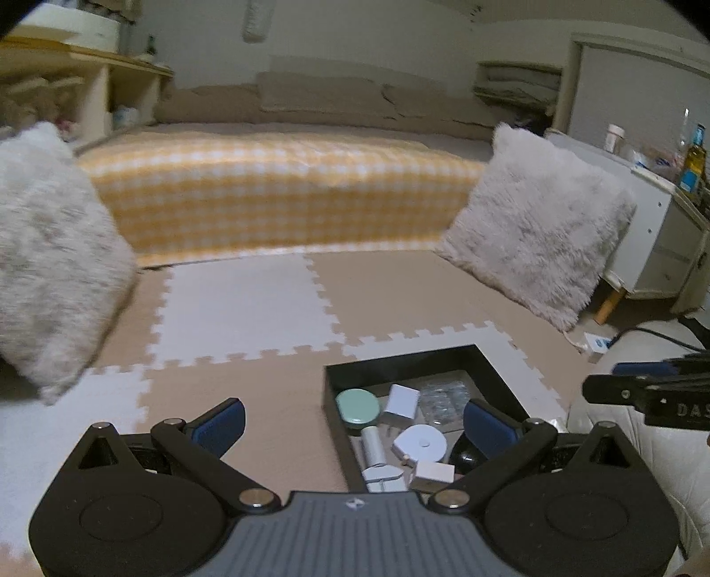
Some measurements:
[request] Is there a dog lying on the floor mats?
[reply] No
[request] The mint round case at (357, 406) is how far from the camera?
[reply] 360 mm
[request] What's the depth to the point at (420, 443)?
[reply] 338 mm
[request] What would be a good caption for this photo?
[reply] A robot gripper reaches over a foam-tiled floor in a room with fluffy pillows and a checked fabric.
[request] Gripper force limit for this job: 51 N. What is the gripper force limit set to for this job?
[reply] The gripper force limit is 51 N.
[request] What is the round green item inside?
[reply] The black open box
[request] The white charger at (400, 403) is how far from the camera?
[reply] 375 mm
